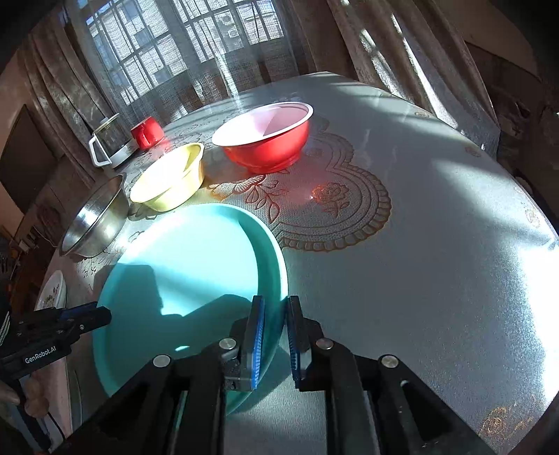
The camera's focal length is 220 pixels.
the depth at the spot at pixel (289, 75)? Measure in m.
It's roughly 0.792 m from the lens.
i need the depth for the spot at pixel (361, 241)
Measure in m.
It's roughly 0.149 m from the lens.
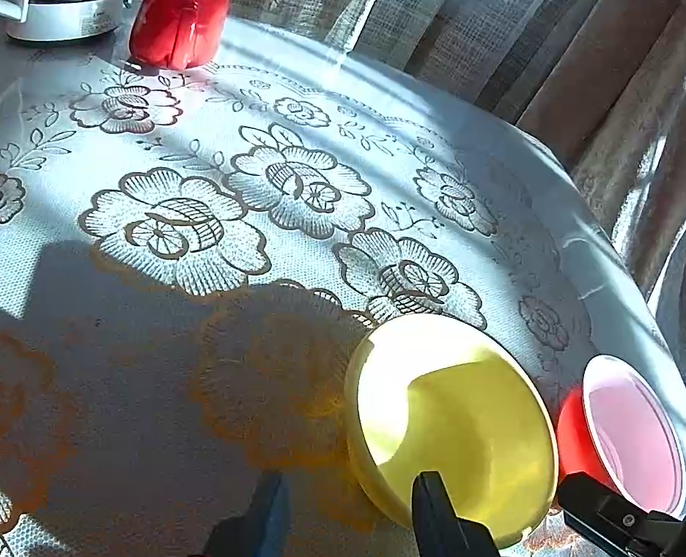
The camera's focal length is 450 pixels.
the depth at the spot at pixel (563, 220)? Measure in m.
It's roughly 0.536 m from the lens.
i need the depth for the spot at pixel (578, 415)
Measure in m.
It's roughly 0.224 m from the lens.
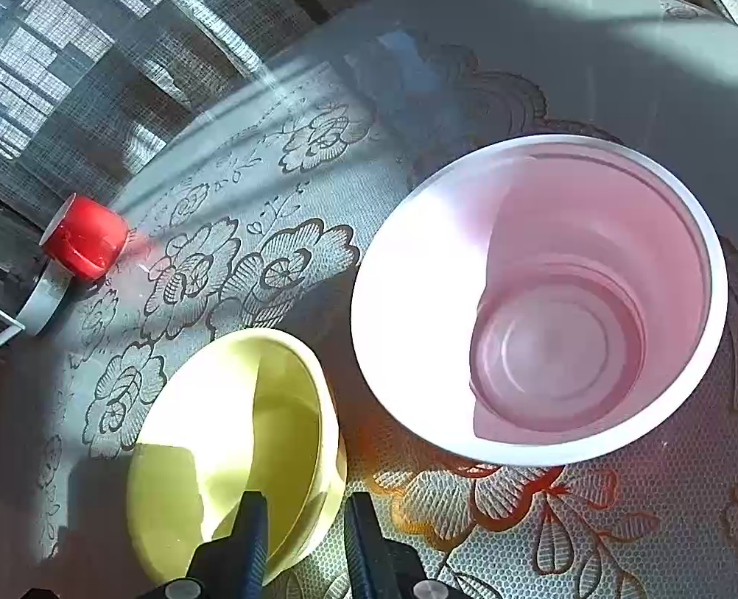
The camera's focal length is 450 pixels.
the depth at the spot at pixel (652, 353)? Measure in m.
It's roughly 0.126 m from the lens.
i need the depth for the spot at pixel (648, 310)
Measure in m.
It's roughly 0.136 m from the lens.
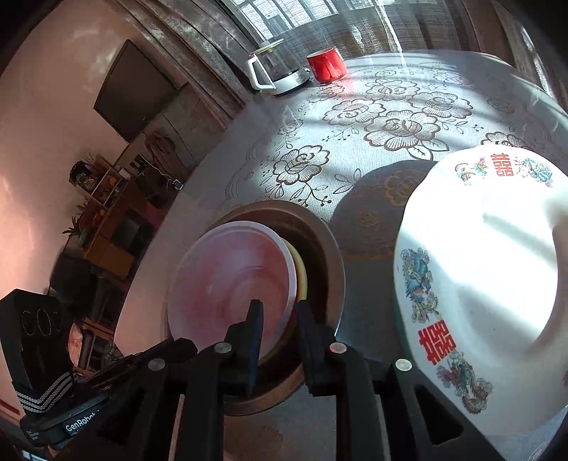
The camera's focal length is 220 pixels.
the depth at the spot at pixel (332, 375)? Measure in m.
It's roughly 0.068 m from the lens.
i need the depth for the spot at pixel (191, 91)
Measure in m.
It's roughly 1.061 m from the lens.
